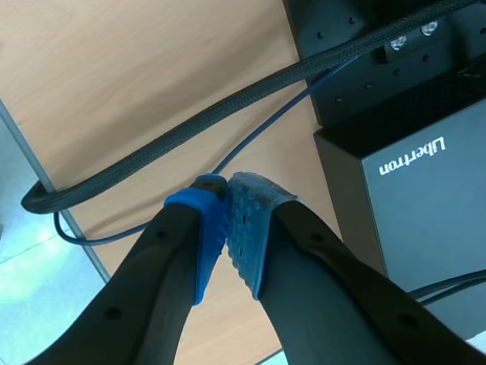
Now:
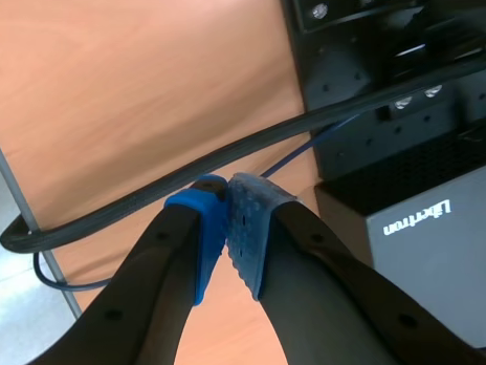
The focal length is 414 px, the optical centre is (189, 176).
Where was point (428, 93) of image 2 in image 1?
[425, 31]
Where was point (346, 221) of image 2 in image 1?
[343, 166]
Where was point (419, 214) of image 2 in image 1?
[414, 153]
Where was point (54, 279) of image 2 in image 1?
[74, 235]
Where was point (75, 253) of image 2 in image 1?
[91, 210]
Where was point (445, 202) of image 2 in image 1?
[440, 140]
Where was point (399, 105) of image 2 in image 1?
[395, 46]
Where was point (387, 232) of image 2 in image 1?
[382, 172]
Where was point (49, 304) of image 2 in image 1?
[79, 266]
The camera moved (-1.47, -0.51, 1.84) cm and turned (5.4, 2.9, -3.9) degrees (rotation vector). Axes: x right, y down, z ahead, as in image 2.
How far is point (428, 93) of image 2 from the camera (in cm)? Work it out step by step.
Same point in image 1: (425, 31)
Lens distortion: small
With the camera's turn undone = (425, 31) rotated by (-5.4, -2.9, 3.9) degrees = (400, 91)
Shift in x = 400 - 428 = -28 px
Pixels from centre = 400 - 189 = 211 px
Depth = (focal length · move right - pixels from centre · move ahead) / shift = (414 · (-1.47) - 211 · 1.84) / (-28) = (-608.58 - 388.24) / (-28) = -996.82 / (-28) = 35.6 cm
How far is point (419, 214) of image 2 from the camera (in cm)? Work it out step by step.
Same point in image 1: (414, 153)
Lens distortion: small
With the camera's turn undone = (414, 153) rotated by (-5.4, -2.9, 3.9) degrees = (387, 206)
Shift in x = 387 - 419 = -32 px
Pixels from centre = 387 - 189 = 198 px
Depth = (focal length · move right - pixels from centre · move ahead) / shift = (414 · (-1.47) - 198 · 1.84) / (-32) = (-608.58 - 364.32) / (-32) = -972.9 / (-32) = 30.4 cm
